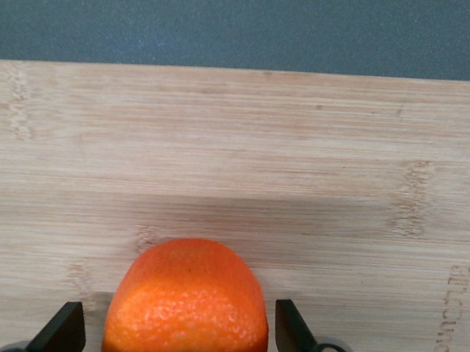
Say whether the arm needs to shift left or right to align with the cutting board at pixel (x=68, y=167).
=> left
How far must the arm move sideways so the gripper is aligned with the orange?
=> 0.5 centimetres to the right
To point my fingers straight at the cutting board, up or down in my image?
=> up
